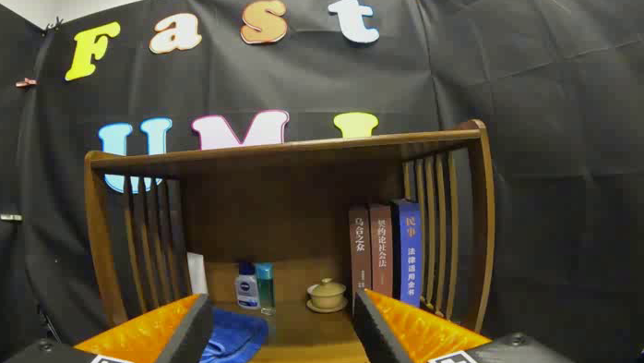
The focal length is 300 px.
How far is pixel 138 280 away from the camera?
0.423m

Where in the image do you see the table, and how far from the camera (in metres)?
[313, 353], 0.427 metres

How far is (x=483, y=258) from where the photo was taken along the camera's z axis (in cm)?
36.8

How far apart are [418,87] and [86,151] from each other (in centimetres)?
138.5

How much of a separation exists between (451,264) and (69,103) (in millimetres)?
1476

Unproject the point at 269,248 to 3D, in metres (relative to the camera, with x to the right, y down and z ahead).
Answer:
(-0.118, 0.181, 0.682)

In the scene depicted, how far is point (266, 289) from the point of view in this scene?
0.600 meters

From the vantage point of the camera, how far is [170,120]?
1004mm

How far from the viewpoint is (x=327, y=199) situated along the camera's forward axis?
0.694 m

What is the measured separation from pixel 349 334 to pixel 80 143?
122.0cm

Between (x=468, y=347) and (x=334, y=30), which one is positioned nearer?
(x=468, y=347)

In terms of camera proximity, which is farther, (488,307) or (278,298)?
(488,307)

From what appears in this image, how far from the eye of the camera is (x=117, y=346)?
0.245 feet

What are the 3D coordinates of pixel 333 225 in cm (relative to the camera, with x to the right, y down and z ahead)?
(2.8, 11.7, 69.1)

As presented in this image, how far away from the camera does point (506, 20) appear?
80.4 centimetres

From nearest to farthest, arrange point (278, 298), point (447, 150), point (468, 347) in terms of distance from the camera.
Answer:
point (468, 347), point (447, 150), point (278, 298)

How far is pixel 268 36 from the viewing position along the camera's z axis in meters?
1.088

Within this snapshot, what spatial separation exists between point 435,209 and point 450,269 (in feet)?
0.467
